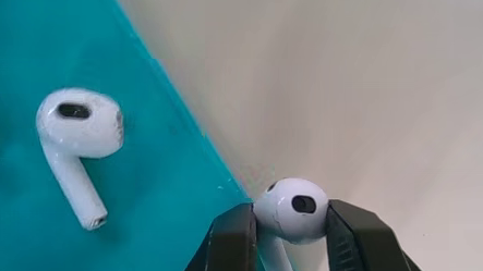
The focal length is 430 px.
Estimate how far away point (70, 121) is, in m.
0.104
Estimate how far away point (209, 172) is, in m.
0.121
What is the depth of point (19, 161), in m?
0.117
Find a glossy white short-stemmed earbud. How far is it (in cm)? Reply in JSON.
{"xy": [80, 121], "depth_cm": 10.4}
